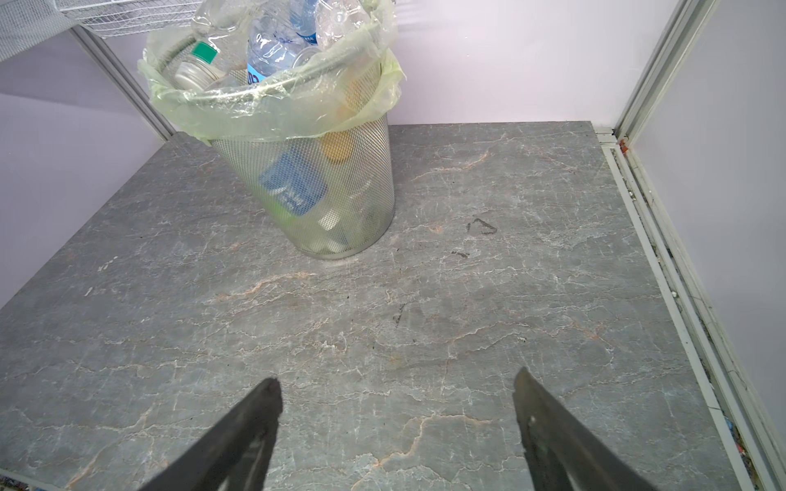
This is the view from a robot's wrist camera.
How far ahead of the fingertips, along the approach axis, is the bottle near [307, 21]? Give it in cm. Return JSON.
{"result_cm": 35.8}
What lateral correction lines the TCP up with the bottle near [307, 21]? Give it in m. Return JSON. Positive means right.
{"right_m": -0.108}
